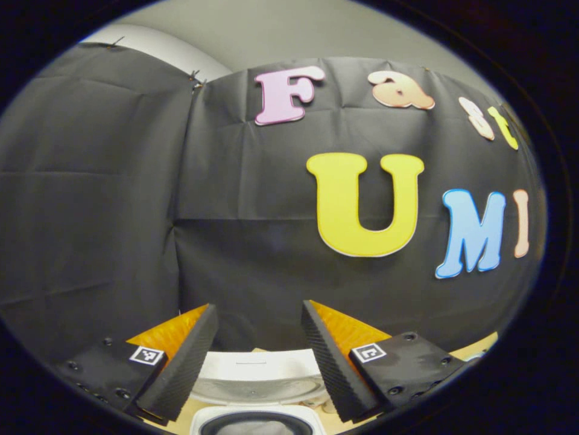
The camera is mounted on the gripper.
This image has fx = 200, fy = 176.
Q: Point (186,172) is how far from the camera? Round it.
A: About 68cm.
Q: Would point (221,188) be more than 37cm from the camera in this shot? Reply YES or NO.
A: YES
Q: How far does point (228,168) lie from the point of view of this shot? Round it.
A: I'd estimate 64cm.
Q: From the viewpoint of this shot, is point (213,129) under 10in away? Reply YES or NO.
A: NO
